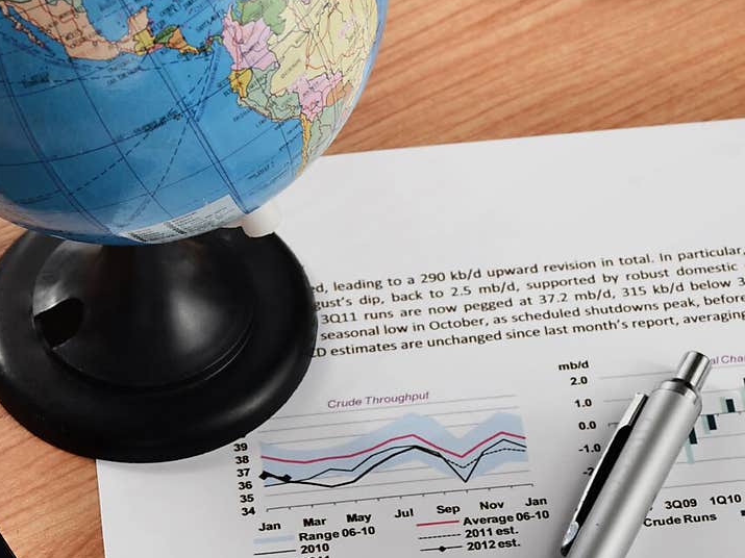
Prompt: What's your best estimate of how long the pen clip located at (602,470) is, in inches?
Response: About 1.6 inches, I think.

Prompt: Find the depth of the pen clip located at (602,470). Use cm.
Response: Somewhere near 48.4 centimeters.

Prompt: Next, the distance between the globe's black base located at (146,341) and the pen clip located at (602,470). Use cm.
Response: I'd say 11.0 centimeters.

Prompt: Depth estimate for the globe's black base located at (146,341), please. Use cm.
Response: The camera is 49.0 centimeters from the globe's black base located at (146,341).

